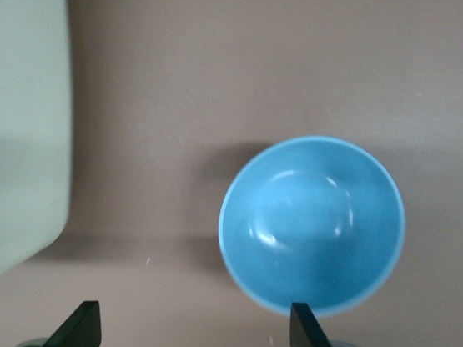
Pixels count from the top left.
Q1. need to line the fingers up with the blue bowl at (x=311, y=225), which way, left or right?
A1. The answer is right.

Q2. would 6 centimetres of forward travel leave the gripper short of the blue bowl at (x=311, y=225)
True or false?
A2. True

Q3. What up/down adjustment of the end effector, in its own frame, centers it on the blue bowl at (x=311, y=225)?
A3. Go 3.0 centimetres up.

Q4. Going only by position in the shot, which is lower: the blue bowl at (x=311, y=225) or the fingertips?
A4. The fingertips are lower in the shot.

